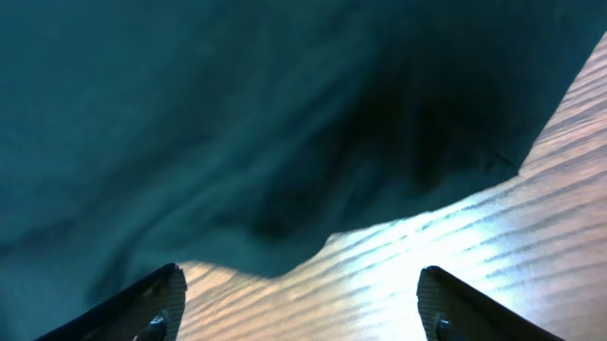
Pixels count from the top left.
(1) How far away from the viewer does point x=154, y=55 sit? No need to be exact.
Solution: About 16 centimetres.
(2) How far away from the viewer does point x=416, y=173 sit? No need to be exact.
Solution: About 14 centimetres.
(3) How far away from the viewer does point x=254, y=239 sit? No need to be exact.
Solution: About 18 centimetres.
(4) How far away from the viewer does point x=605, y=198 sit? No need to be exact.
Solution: About 13 centimetres.
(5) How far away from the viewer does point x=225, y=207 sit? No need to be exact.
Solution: About 18 centimetres.
